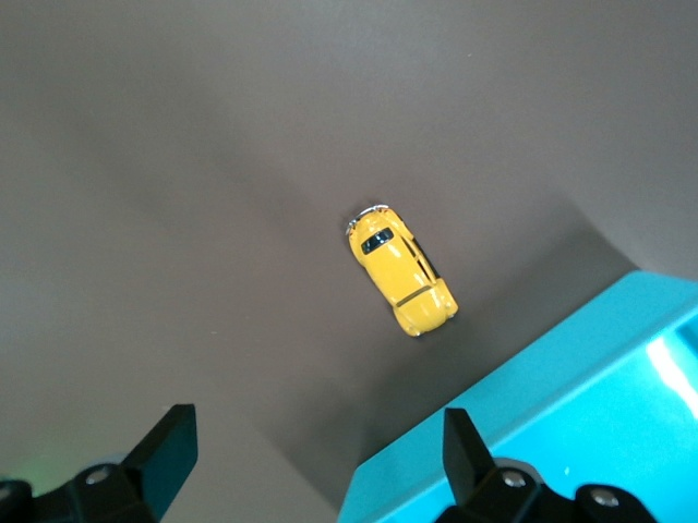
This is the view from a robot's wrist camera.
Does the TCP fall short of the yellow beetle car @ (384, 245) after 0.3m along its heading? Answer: No
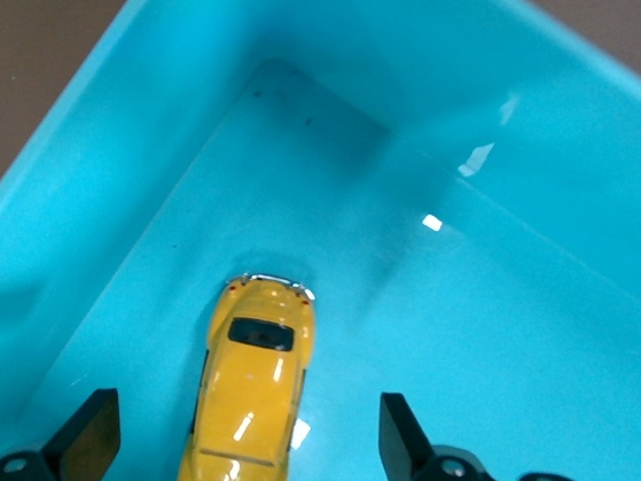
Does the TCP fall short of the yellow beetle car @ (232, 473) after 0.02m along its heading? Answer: No
